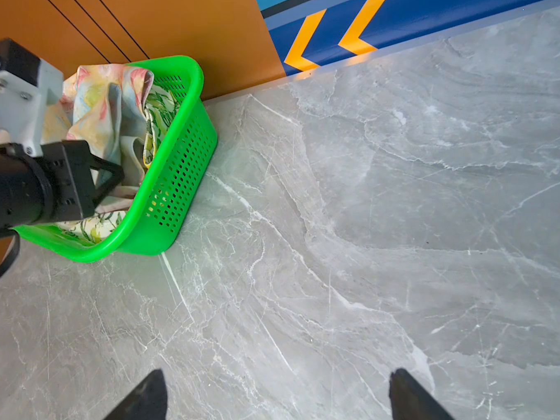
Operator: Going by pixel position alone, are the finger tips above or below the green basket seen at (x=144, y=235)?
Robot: Below
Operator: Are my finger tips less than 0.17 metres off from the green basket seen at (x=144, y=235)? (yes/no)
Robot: No
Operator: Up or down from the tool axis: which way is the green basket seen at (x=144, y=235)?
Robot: Down
